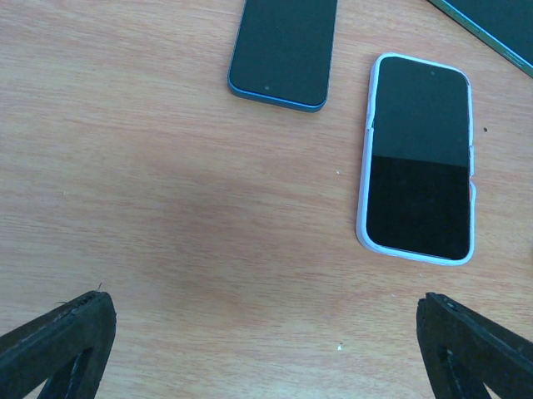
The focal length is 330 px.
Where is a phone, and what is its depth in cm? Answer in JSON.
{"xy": [417, 190], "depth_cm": 21.5}
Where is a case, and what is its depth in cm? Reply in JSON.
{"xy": [369, 244], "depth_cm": 20.2}
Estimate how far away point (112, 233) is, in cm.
19.5
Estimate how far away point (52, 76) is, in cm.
21.9
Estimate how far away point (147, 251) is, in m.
0.194
